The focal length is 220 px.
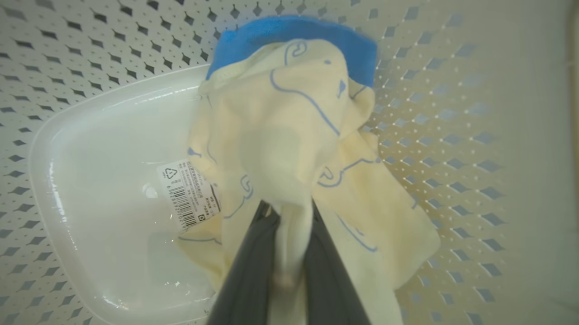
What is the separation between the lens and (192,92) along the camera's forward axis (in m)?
0.161

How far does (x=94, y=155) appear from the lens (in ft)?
0.512

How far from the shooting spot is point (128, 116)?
157mm

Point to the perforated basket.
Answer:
[452,113]

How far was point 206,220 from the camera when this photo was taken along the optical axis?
6.83 inches

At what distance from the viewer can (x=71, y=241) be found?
15.8 cm

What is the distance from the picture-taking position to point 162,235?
0.553ft

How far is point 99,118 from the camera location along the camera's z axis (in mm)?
153

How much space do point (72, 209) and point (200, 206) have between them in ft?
0.300

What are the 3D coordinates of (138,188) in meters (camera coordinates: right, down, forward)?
(-0.112, 0.024, 0.163)

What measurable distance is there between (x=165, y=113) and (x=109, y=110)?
0.123 feet

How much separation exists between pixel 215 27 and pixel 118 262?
182 millimetres

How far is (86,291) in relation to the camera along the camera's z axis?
0.163 meters

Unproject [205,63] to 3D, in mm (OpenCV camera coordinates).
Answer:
(-56, -62, 148)
